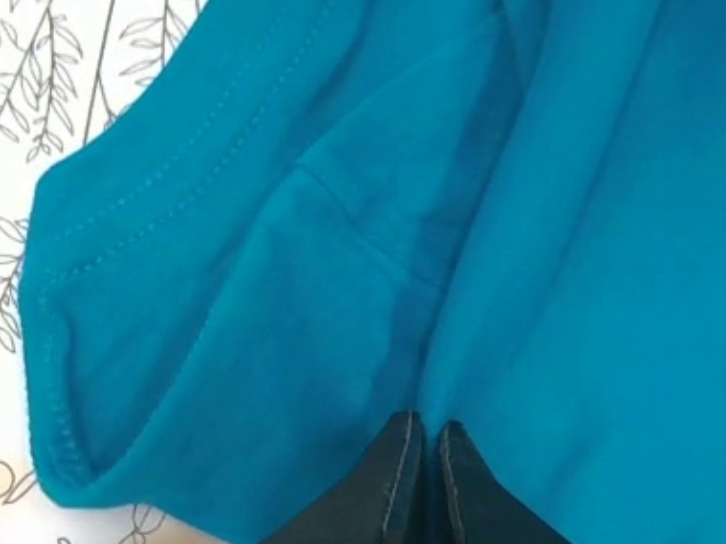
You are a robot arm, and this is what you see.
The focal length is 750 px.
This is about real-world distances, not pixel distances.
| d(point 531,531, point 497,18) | 0.11 m |
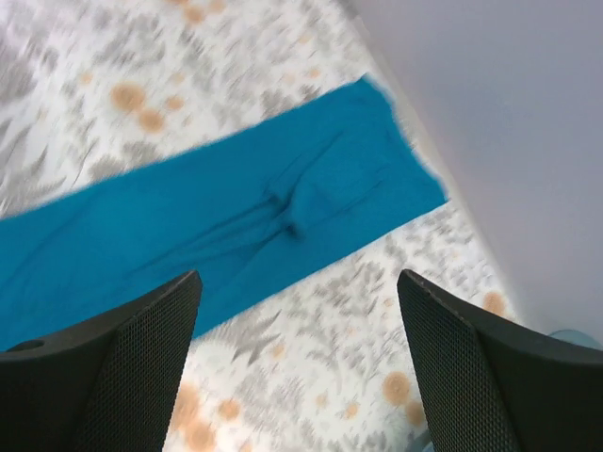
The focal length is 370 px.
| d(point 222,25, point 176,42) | 0.07 m |
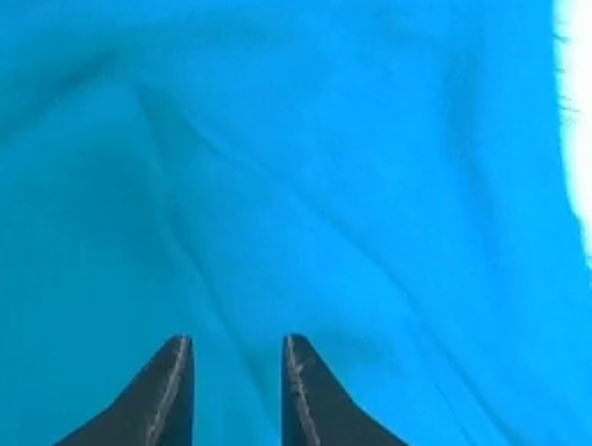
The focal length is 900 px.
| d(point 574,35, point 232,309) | 0.10 m |
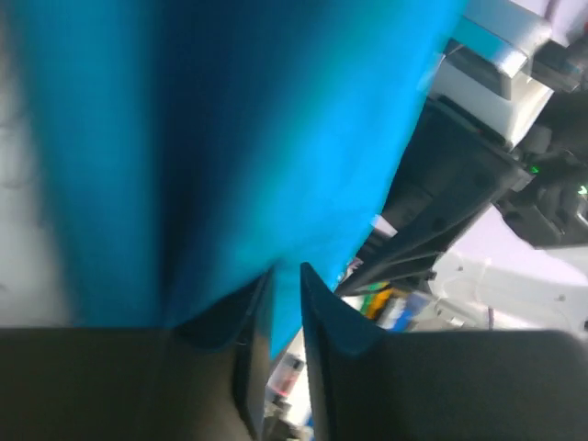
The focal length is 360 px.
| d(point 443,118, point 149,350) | 0.21 m |
